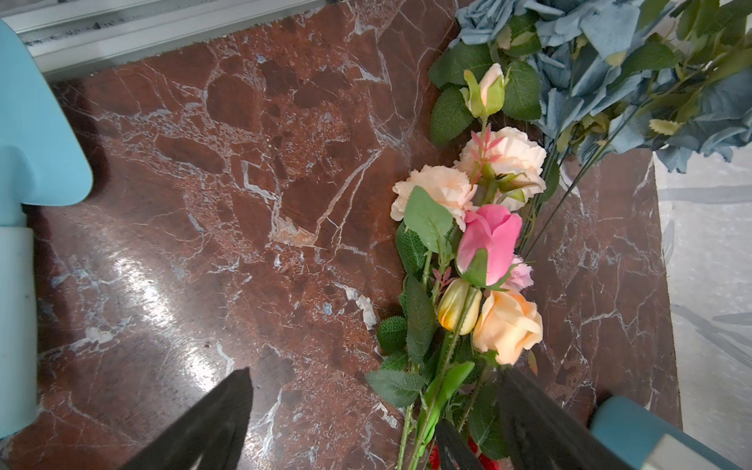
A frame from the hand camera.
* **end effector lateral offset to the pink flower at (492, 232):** 3 inches right
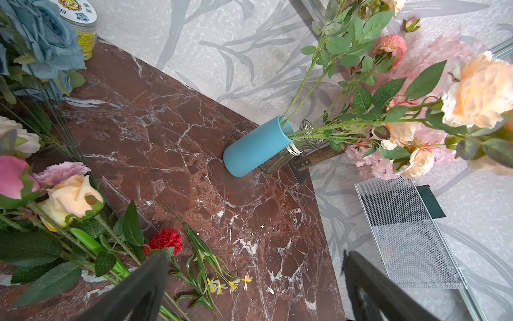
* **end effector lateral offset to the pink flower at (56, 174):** 11 inches left
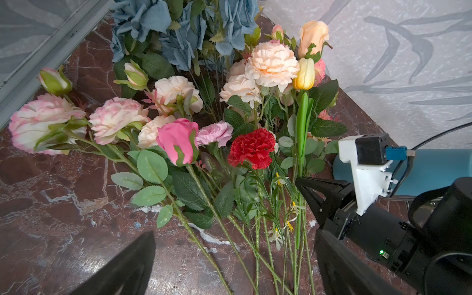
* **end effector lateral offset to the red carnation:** 1 inch right
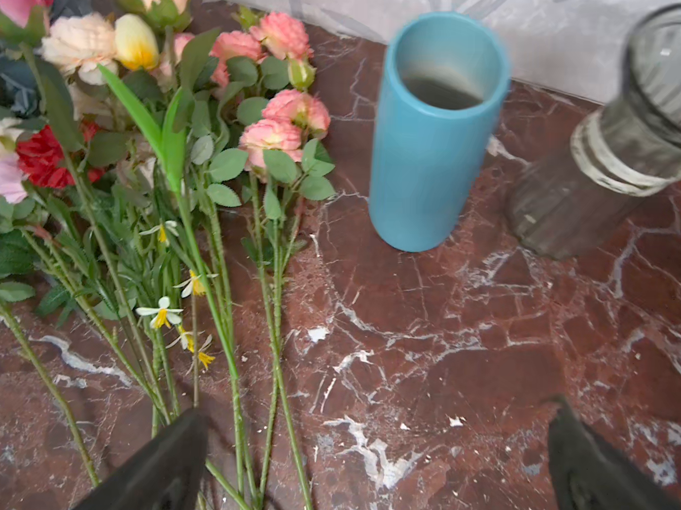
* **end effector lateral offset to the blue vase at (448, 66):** 2 inches right
